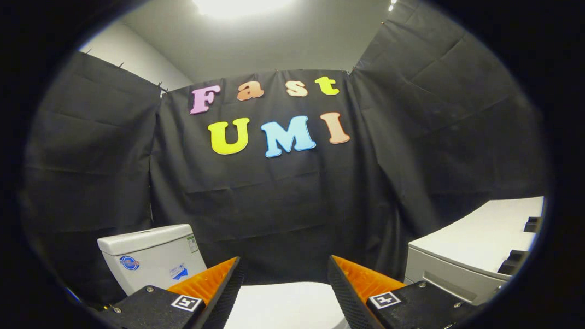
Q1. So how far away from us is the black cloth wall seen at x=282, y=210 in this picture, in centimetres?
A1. Around 114.3 centimetres.

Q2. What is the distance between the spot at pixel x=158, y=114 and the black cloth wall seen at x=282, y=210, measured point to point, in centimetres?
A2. Around 140.0 centimetres.

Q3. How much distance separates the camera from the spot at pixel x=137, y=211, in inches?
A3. Around 31.9 inches.

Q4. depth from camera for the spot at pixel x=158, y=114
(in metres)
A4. Around 1.186 metres.

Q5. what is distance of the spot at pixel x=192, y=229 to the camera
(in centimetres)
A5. Around 102.5 centimetres.

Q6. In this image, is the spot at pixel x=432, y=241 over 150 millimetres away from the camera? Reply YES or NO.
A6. YES.

